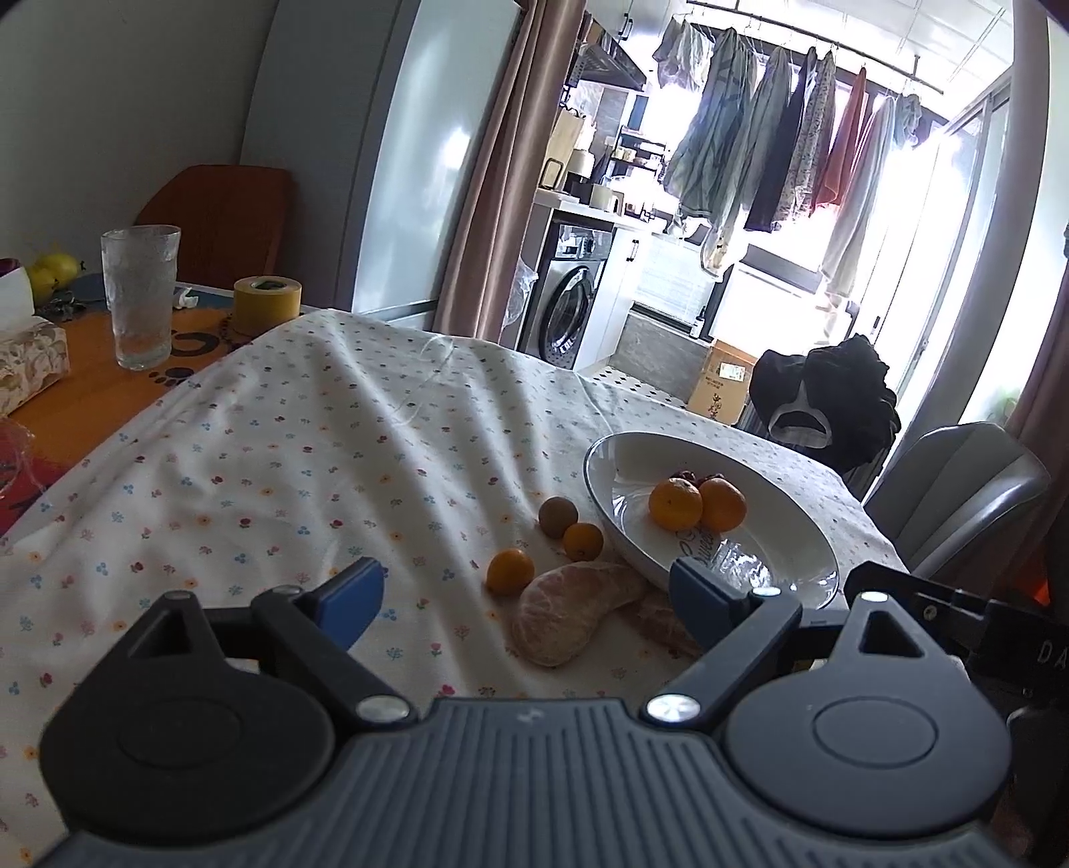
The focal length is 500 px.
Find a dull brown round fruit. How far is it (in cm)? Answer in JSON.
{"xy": [558, 513], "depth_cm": 31.9}
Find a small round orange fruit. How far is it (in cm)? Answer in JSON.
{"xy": [673, 501], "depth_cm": 34.1}
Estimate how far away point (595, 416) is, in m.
0.50
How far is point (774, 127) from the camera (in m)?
1.60
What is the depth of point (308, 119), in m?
0.86
